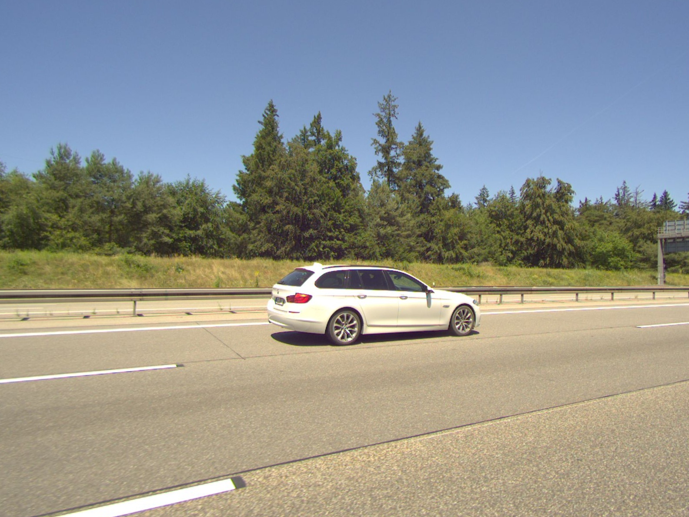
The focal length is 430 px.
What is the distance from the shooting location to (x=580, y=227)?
72.4 m

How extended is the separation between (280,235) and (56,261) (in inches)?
999

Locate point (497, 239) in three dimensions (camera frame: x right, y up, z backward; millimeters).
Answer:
(27320, 3269, -76001)

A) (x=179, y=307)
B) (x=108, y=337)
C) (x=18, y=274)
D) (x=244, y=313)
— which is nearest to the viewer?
(x=179, y=307)

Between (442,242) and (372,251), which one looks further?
(442,242)

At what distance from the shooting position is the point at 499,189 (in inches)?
3076

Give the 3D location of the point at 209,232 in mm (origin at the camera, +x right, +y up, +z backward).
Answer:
(-20642, 3771, -65594)

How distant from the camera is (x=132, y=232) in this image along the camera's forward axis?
51110mm

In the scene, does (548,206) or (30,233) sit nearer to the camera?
(30,233)

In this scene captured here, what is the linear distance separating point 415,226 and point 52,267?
51913 mm

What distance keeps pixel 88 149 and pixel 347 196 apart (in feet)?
99.2

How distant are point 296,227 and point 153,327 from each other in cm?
4507

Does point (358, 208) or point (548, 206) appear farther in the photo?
point (548, 206)

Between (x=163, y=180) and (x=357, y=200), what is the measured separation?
83.2 feet

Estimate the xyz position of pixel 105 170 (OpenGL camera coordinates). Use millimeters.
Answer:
(-27221, 9598, -49338)

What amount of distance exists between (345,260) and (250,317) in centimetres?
3575

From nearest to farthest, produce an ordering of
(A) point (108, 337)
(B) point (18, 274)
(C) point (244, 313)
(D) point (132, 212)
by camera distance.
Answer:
(C) point (244, 313)
(A) point (108, 337)
(B) point (18, 274)
(D) point (132, 212)

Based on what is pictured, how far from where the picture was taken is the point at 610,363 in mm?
6614

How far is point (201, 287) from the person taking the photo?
6.91 metres

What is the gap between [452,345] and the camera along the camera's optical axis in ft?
25.6

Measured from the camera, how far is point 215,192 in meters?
64.5

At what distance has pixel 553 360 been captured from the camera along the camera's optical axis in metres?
6.75

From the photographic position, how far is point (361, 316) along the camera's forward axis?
824cm
